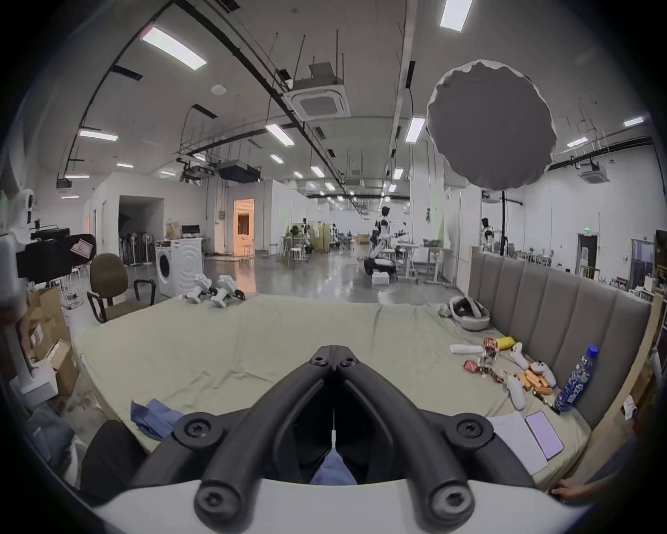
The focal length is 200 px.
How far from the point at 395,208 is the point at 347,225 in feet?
6.757

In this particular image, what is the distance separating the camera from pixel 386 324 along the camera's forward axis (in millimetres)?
909

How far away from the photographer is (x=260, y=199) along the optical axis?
283.79 inches

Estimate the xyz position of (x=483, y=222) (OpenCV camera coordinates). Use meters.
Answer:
(3.929, -1.182, 4.124)

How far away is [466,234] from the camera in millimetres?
2755

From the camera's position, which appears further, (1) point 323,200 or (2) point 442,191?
(1) point 323,200

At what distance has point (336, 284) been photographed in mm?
3723

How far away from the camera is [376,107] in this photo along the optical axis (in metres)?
4.910

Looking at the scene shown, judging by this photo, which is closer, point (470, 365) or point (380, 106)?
point (470, 365)

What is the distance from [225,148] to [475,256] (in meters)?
8.790

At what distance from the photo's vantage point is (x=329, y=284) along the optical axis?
3720 millimetres

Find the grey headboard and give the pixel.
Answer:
(559, 324)

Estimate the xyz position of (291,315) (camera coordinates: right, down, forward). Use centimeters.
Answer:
(-22.3, 25.2, 100.4)

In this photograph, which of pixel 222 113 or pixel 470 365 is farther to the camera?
pixel 222 113

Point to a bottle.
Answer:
[577,379]

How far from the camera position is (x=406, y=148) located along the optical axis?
6.119m

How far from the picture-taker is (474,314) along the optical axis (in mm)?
795

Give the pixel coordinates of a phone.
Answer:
[545,433]

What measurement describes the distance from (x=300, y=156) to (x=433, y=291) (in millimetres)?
7201

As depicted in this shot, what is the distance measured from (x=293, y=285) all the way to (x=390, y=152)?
620.6cm
